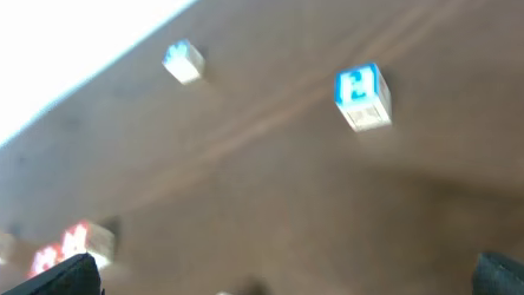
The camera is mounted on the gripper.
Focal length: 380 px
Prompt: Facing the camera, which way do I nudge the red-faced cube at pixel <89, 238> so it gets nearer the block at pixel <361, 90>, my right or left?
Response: left

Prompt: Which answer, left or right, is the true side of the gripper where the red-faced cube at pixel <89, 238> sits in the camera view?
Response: left

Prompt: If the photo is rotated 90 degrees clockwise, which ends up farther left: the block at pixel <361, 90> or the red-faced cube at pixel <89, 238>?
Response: the red-faced cube

